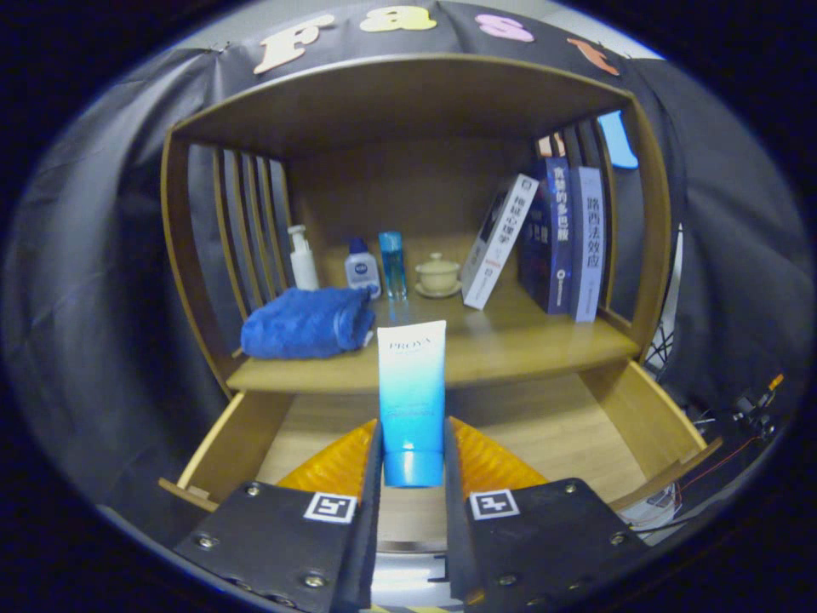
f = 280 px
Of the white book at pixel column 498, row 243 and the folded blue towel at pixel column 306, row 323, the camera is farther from the white book.
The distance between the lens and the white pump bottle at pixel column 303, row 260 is forty-six centimetres.
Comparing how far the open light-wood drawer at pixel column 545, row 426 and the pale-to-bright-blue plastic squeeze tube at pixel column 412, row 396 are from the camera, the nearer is the pale-to-bright-blue plastic squeeze tube.
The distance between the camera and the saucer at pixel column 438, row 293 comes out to fifty centimetres.
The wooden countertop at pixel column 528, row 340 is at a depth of thirty-four centimetres.
